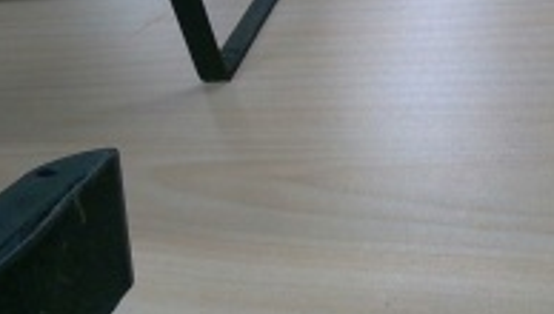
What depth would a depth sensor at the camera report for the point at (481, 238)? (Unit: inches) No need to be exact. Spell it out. six inches
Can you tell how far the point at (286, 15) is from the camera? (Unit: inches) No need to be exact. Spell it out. ten inches
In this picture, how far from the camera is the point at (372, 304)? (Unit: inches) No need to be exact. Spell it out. five inches
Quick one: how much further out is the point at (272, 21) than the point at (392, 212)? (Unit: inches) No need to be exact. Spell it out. four inches
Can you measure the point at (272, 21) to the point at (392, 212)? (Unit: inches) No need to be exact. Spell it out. five inches
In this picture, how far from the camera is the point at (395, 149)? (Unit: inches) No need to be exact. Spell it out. seven inches
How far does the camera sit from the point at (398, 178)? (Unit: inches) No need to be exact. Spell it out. six inches
